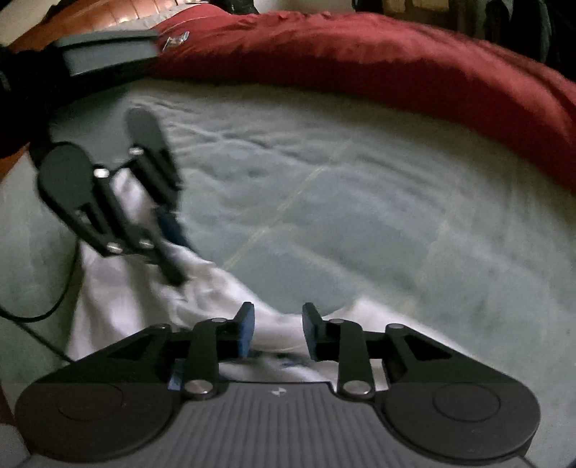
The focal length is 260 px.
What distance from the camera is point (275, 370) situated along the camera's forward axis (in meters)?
0.154

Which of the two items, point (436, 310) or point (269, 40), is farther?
point (269, 40)

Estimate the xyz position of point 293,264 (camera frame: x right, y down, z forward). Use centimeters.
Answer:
(1.2, 1.5, 22.3)

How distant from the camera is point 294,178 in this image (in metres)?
0.280

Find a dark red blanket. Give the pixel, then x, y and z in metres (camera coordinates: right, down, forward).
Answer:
(396, 65), at (0.186, -0.287, 0.323)

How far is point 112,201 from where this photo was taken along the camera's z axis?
0.151 metres

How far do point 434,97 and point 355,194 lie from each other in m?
0.255

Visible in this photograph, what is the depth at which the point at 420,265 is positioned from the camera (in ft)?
0.695

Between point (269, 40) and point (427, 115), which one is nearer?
point (427, 115)

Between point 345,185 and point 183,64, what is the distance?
58.0 cm

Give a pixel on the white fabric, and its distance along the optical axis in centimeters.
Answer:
(144, 310), 18.3 centimeters

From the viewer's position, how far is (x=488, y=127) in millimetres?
294

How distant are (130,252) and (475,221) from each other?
0.325m

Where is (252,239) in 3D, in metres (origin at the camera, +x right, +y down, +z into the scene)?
(-0.024, -0.007, 0.241)

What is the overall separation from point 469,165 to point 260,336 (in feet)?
1.086

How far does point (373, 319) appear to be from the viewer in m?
0.184

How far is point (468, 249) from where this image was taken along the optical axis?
21.6 cm

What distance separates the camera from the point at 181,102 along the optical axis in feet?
1.417

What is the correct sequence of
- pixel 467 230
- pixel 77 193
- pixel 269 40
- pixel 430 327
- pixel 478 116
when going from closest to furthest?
pixel 77 193, pixel 430 327, pixel 467 230, pixel 478 116, pixel 269 40
